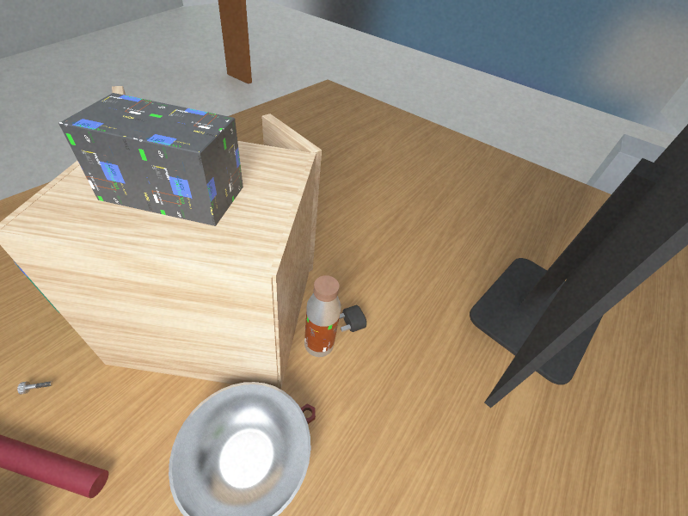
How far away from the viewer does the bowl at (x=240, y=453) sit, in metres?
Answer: 0.392
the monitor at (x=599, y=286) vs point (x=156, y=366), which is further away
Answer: point (x=156, y=366)
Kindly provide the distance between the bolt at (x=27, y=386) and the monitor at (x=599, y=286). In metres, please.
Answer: 0.611
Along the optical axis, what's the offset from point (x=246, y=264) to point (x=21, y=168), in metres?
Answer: 1.587
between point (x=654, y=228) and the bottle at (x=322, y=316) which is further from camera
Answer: bottle at (x=322, y=316)
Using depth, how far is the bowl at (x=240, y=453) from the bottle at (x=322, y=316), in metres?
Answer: 0.182
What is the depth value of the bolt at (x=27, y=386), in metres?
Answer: 0.409
